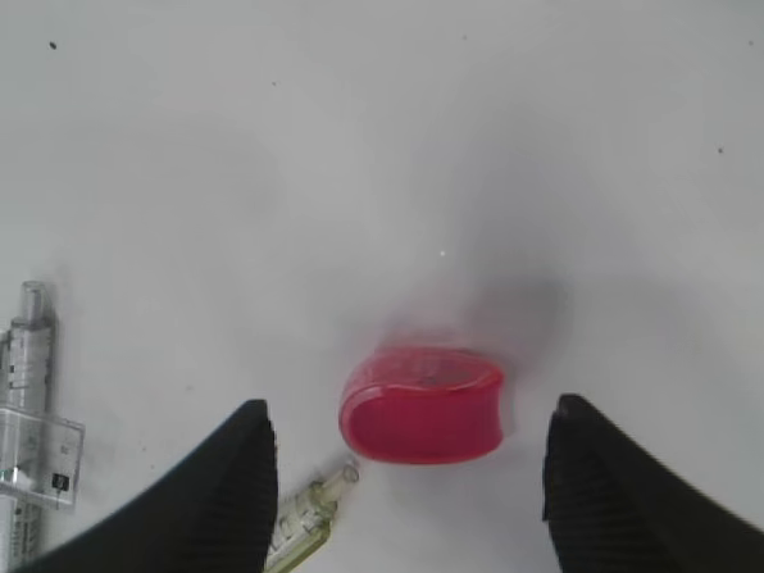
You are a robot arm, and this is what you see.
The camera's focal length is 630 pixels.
To widen the gap between the ruler @ (33,455) and the red pencil sharpener @ (423,408) by moving only the red pencil sharpener @ (423,408), should it be shoved left or right in the image?
right
Exchanging the ruler @ (33,455) with the red pencil sharpener @ (423,408), does the red pencil sharpener @ (423,408) travel toward the image's left or right side?
left
